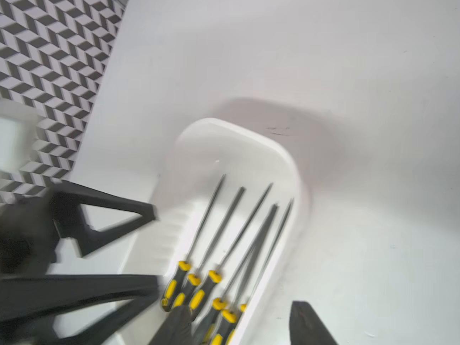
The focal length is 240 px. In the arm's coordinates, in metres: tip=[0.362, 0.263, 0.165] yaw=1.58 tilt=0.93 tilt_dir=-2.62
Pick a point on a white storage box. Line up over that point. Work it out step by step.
White storage box: pixel (215, 148)
Where the gripper would land: (219, 309)
Gap right in the image ≈ -0.097 m
Gap up in the image ≈ 0.138 m
Image right, in the arm's axes = (cos(yaw), sin(yaw)) = (cos(1.58), sin(1.58)) = (-0.009, 1.000)
Image up, in the arm's axes = (-sin(yaw), cos(yaw)) = (-1.000, -0.009)
Move = gap right × image right + gap up × image up = -0.097 × (-0.009, 1.000) + 0.138 × (-1.000, -0.009) = (-0.137, -0.098) m
New position = tip + move = (0.362, 0.263) + (-0.137, -0.098) = (0.225, 0.165) m
Distance to move = √((-0.137)² + (-0.098)²) = 0.168 m
Lined up to begin with (within 0.02 m)? 0.168 ≥ 0.02, so no
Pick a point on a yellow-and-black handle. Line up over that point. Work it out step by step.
Yellow-and-black handle: pixel (182, 266)
Where the gripper would land: (219, 309)
Gap right in the image ≈ -0.147 m
Gap up in the image ≈ 0.006 m
Image right, in the arm's axes = (cos(yaw), sin(yaw)) = (cos(1.58), sin(1.58)) = (-0.009, 1.000)
Image up, in the arm's axes = (-sin(yaw), cos(yaw)) = (-1.000, -0.009)
Move = gap right × image right + gap up × image up = -0.147 × (-0.009, 1.000) + 0.006 × (-1.000, -0.009) = (-0.005, -0.147) m
New position = tip + move = (0.362, 0.263) + (-0.005, -0.147) = (0.357, 0.116) m
Distance to move = √((-0.005)² + (-0.147)²) = 0.147 m
Lined up to begin with (within 0.02 m)? 0.147 ≥ 0.02, so no
